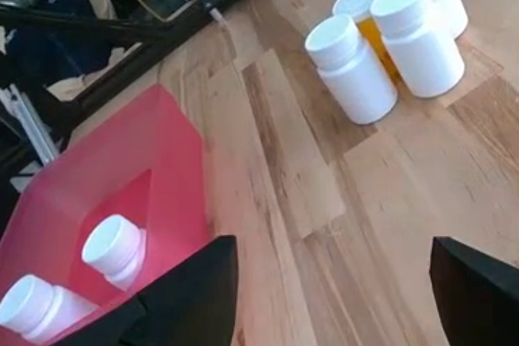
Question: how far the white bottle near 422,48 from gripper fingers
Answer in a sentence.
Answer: I'd put it at 215 mm.

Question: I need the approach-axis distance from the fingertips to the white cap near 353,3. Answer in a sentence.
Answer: That'd be 243 mm.

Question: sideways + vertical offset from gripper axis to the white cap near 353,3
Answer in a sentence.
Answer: The gripper should go 27 mm right and 56 mm up.

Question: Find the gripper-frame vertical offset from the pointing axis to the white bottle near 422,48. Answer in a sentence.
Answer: Move the gripper 30 mm up.

